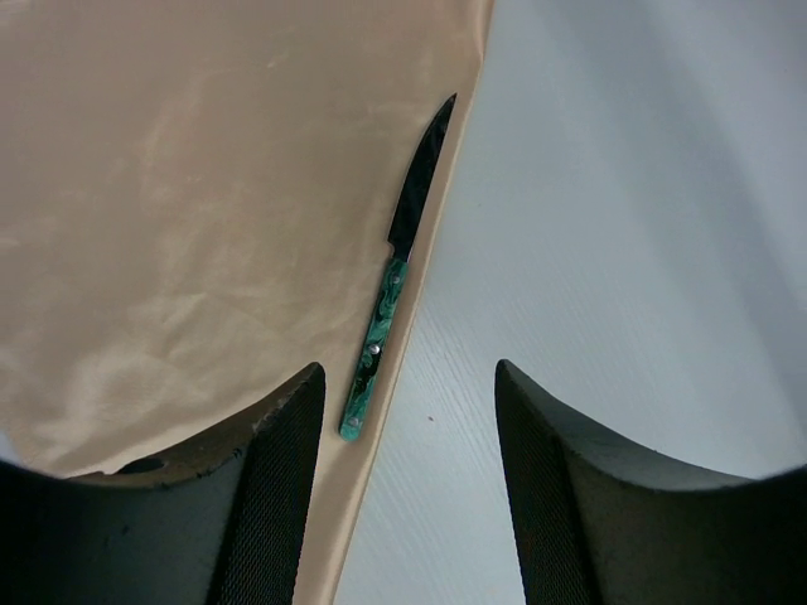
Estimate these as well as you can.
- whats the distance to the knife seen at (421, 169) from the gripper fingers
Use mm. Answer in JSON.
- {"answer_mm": 204}
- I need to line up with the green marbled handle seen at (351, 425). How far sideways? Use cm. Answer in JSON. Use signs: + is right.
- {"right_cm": -3.4}
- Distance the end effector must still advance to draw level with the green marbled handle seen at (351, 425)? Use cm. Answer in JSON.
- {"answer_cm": 5.4}
